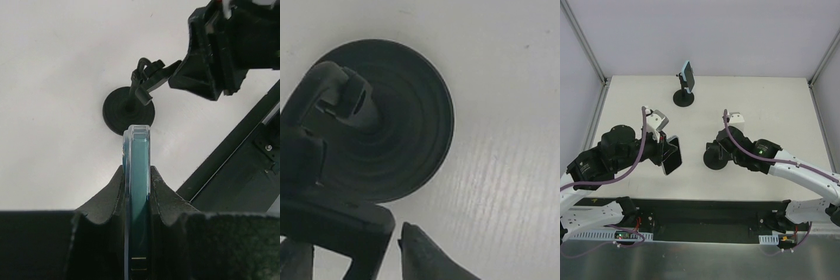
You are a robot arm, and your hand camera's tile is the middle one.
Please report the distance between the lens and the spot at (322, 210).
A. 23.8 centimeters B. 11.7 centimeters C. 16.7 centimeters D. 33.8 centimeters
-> B
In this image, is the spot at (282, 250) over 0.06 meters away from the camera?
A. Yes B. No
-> A
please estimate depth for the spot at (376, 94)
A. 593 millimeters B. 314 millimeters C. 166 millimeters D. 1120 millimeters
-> B
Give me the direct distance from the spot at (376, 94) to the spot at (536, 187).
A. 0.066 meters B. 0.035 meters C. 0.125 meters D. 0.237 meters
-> C
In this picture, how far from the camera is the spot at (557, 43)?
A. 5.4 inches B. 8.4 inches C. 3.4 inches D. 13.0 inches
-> D
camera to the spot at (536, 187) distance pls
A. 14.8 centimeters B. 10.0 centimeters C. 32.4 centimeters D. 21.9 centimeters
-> C
